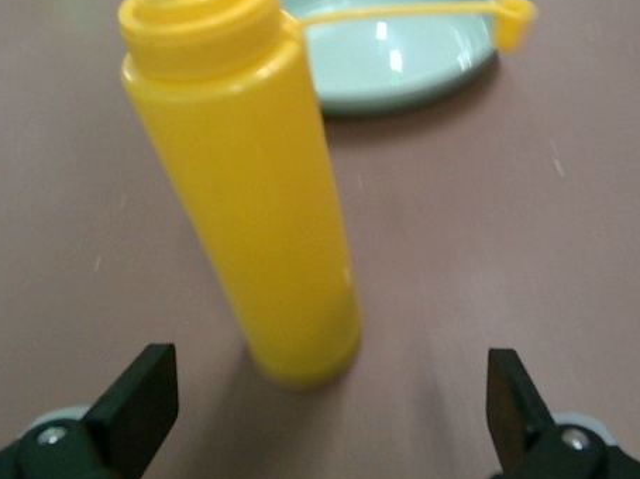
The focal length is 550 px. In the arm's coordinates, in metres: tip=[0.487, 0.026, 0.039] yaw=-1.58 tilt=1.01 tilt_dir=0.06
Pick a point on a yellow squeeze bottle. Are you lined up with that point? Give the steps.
Yellow squeeze bottle: pixel (217, 82)
Spot straight below the gripper: (357, 432)
Error right in the image: about -0.013 m
Error up in the image: about 0.016 m
Image right, in the arm's axes = (cos(yaw), sin(yaw)) = (cos(-1.58), sin(-1.58)) = (-0.009, -1.000)
Image up, in the arm's axes = (-sin(yaw), cos(yaw)) = (1.000, -0.009)
Move = error right * image right + error up * image up = -0.013 * (-0.009, -1.000) + 0.016 * (1.000, -0.009) = (0.016, 0.013) m
New position = tip + move = (0.487, 0.026) + (0.016, 0.013) = (0.503, 0.039) m
Distance to move = sqrt(0.016^2 + 0.013^2) = 0.021 m
Lined up (within 0.02 m)? 0.021 >= 0.02, so no
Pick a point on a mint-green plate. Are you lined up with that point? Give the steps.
Mint-green plate: pixel (374, 66)
Spot straight below the gripper: (357, 432)
Error right in the image: about 0.011 m
Error up in the image: about 0.249 m
Image right, in the arm's axes = (cos(yaw), sin(yaw)) = (cos(-1.58), sin(-1.58)) = (-0.009, -1.000)
Image up, in the arm's axes = (-sin(yaw), cos(yaw)) = (1.000, -0.009)
Move = error right * image right + error up * image up = 0.011 * (-0.009, -1.000) + 0.249 * (1.000, -0.009) = (0.249, -0.013) m
New position = tip + move = (0.487, 0.026) + (0.249, -0.013) = (0.736, 0.013) m
Distance to move = sqrt(0.249^2 + (-0.013)^2) = 0.249 m
Lined up (within 0.02 m)? 0.249 >= 0.02, so no
